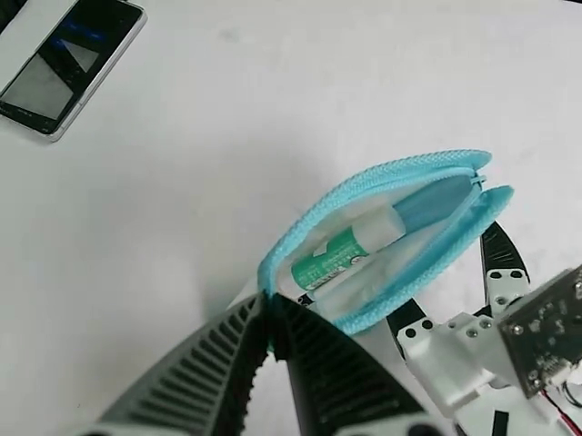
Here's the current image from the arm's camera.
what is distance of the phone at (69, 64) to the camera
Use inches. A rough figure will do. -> The depth is 14 in.
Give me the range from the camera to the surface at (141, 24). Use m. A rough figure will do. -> Roughly 0.36 m.
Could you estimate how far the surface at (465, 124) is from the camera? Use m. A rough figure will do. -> About 0.31 m.
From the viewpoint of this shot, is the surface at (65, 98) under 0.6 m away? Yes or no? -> Yes
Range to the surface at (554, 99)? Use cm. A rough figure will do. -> 31 cm, roughly.
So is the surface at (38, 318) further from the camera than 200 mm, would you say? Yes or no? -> Yes
